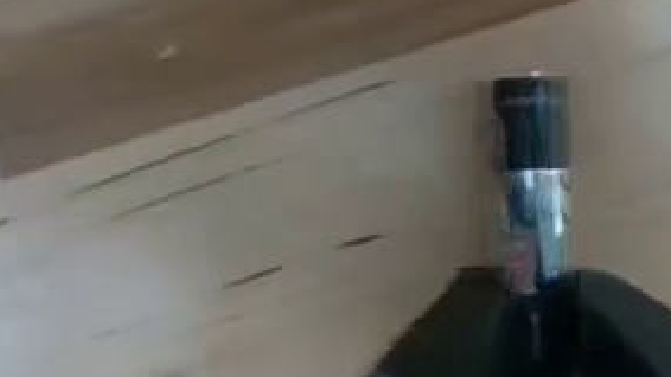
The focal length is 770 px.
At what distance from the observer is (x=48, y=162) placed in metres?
0.12

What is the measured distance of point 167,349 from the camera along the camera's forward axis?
11.6 centimetres

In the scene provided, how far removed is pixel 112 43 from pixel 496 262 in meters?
0.06

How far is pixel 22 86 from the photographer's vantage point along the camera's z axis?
0.383 feet

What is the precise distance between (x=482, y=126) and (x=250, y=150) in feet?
0.10

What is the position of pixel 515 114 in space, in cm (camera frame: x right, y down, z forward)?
(2.2, -0.9, 9.1)

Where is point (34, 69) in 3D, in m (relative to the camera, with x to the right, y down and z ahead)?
(-0.041, -0.017, 0.116)

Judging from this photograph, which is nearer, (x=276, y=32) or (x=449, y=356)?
(x=449, y=356)

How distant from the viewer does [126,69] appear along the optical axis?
0.368 feet

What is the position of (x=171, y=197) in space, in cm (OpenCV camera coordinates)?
(-2.2, 0.1, 11.3)

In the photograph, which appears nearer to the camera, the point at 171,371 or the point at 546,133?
the point at 546,133

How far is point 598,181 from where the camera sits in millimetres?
96

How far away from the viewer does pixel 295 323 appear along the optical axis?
110 millimetres

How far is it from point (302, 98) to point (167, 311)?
0.04 meters

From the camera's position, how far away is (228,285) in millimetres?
112

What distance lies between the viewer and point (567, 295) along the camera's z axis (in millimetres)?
93

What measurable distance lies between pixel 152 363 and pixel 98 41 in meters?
0.05

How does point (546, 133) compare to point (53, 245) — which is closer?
point (546, 133)

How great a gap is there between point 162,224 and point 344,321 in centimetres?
2.9

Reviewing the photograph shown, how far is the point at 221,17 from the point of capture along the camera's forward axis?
108 mm
